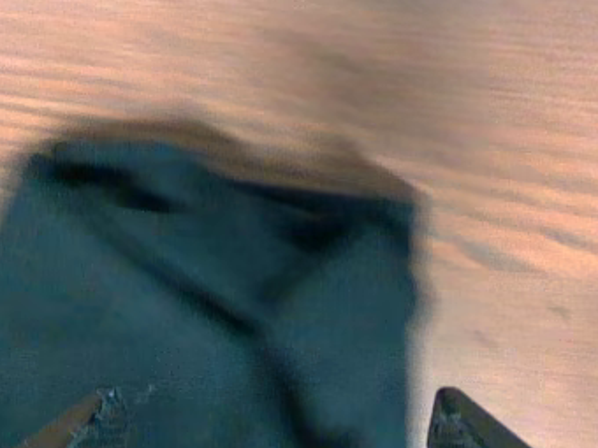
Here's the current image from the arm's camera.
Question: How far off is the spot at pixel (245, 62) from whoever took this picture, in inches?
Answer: Around 11.9 in.

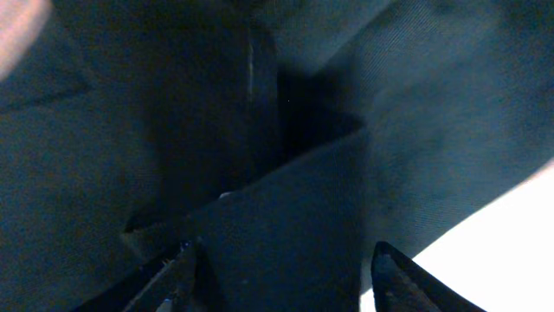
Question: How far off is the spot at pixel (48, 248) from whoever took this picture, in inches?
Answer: Around 5.4 in.

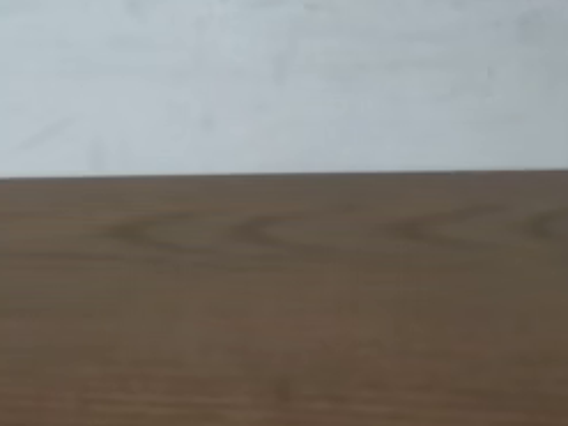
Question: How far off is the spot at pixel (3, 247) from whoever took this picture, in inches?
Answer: Around 19.4 in.

